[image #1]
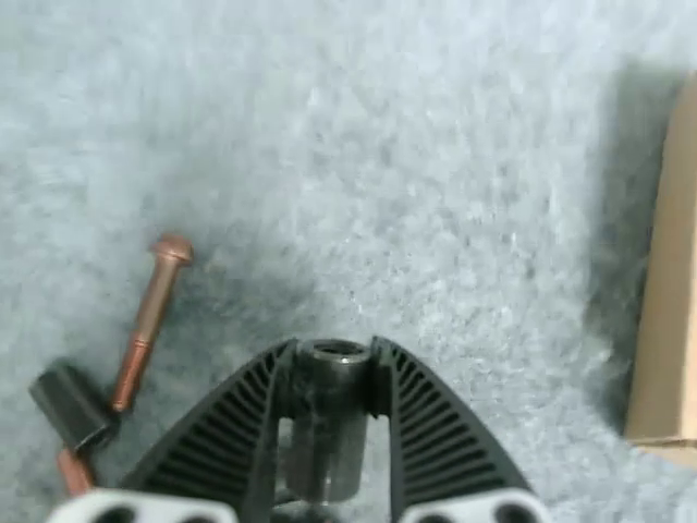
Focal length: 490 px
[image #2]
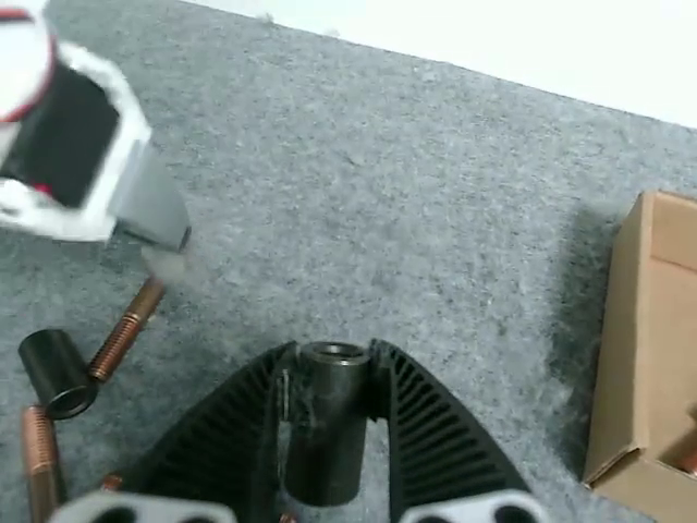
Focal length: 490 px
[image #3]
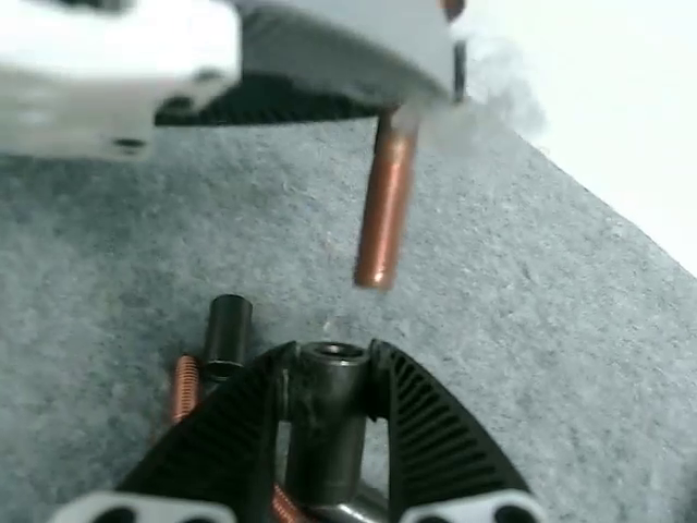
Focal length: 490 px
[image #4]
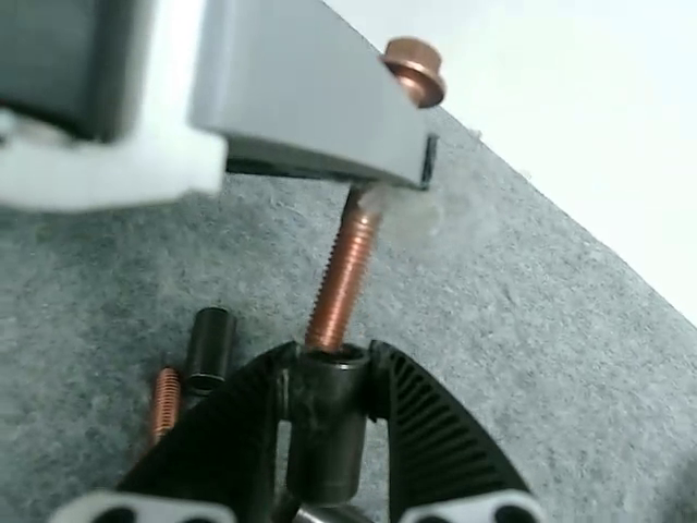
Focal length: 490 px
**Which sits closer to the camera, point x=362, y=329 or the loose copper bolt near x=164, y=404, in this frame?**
the loose copper bolt near x=164, y=404

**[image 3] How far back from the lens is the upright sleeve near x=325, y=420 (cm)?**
11.4 cm

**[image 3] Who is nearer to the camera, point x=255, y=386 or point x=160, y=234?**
point x=255, y=386

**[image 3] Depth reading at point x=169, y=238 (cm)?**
23.5 cm

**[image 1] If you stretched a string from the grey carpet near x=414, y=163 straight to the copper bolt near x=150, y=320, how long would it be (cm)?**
13.2 cm

